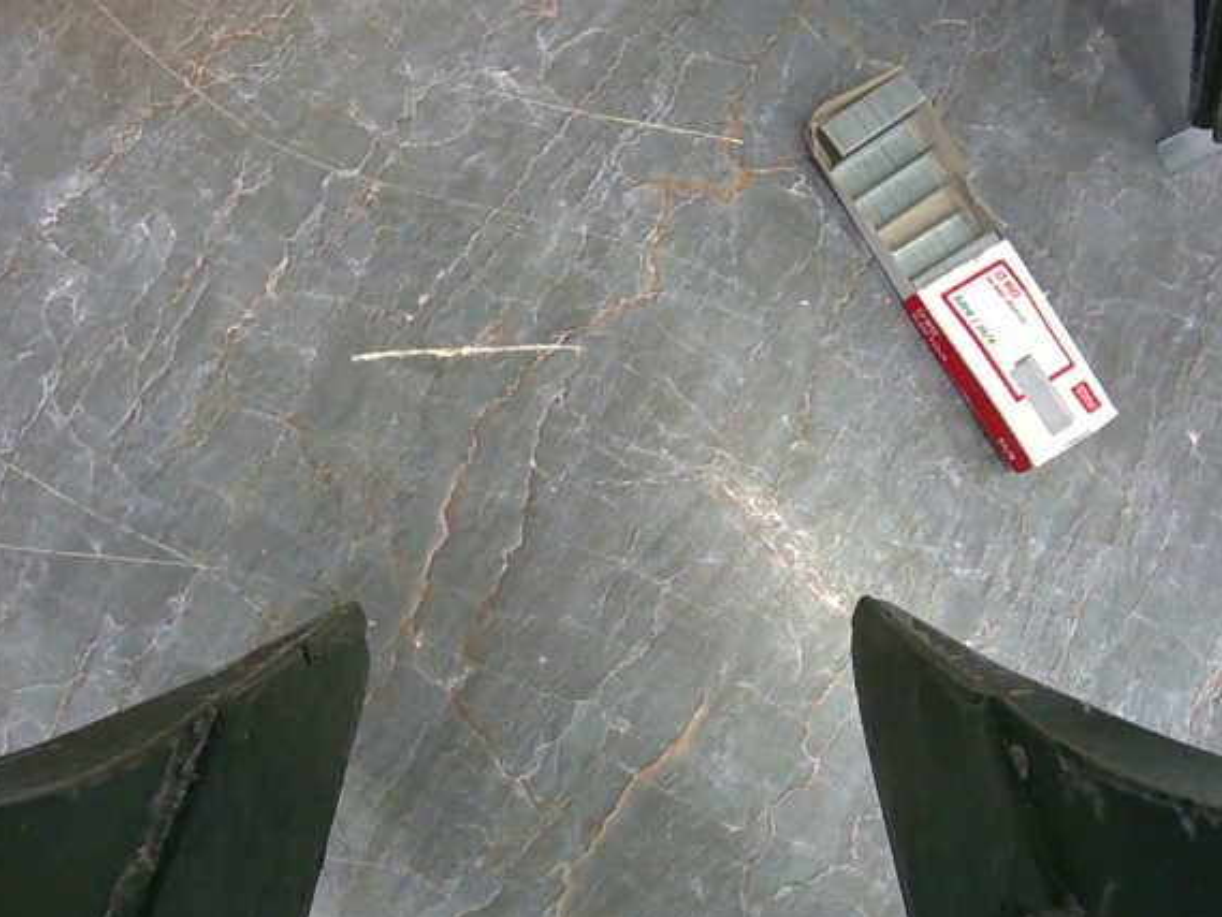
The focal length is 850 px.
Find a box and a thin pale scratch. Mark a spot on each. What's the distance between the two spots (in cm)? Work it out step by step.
Box: pixel (885, 151), depth ≈ 28.4 cm
Thin pale scratch: pixel (473, 348), depth ≈ 25.9 cm
Difference in the image plane ≈ 15.4 cm
Depth difference = 28.4 − 25.9 = 2.5 cm
Straight-line distance = √(difference in the image plane² + depth difference²) = √(15.4² + 2.5²) = 15.6 cm
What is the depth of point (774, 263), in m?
0.276
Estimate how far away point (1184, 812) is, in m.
0.062
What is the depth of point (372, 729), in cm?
24.6
